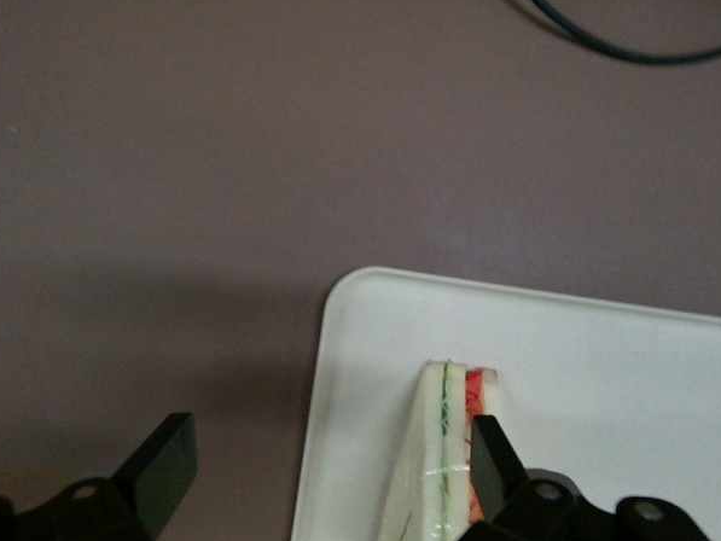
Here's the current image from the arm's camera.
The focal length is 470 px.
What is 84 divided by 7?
84 divided by 7 is 12.
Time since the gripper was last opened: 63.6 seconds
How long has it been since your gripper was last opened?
63.6 seconds
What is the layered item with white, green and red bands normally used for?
Eating, as a sandwich
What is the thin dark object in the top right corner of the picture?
It is a dark cable or cord.
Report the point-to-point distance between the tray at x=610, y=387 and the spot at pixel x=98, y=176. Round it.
around 38 cm
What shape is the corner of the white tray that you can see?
The corner of the tray is rounded.
